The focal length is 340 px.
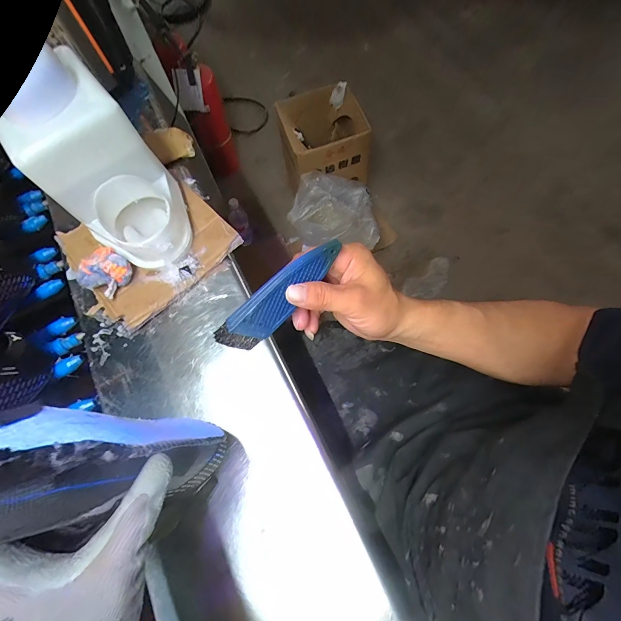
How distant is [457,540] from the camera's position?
28.3cm

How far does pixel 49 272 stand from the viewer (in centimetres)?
54.6

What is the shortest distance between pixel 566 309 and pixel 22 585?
479mm

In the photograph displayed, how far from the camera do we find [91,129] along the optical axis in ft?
1.295

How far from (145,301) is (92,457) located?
0.302 metres

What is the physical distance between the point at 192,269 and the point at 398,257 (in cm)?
96.7

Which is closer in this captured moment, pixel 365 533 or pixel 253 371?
pixel 365 533

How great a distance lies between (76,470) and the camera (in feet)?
0.624

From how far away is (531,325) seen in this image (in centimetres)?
33.8

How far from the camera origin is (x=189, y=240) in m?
0.489

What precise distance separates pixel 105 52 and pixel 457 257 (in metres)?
1.146

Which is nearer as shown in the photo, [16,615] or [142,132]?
[16,615]

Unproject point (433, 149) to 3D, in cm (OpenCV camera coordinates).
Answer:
(44.9, -58.9, 123.4)

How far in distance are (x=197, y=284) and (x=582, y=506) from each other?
1.472 ft

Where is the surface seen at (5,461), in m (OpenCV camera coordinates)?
(-0.158, 0.078, 0.174)

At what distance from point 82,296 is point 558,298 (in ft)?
5.015

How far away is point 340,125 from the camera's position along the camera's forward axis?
47.46 inches

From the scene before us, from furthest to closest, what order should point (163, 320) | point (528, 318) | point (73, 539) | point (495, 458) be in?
1. point (163, 320)
2. point (528, 318)
3. point (495, 458)
4. point (73, 539)

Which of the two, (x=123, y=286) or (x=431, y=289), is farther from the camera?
(x=431, y=289)

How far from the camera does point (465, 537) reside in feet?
0.899

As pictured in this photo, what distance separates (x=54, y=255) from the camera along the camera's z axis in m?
0.558

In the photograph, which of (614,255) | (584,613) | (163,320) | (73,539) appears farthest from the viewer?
(614,255)

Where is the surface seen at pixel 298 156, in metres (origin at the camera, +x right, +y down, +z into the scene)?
(-0.037, -0.491, 1.074)
